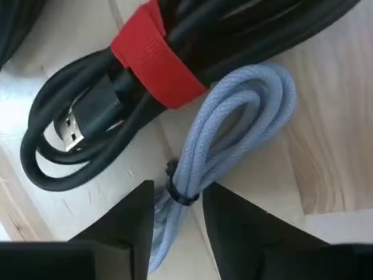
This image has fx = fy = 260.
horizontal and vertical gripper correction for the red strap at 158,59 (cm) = left 1.0, up 5.2
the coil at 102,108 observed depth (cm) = 9.3
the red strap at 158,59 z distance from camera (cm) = 8.0
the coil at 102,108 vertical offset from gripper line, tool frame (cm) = up 3.5
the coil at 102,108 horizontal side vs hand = left
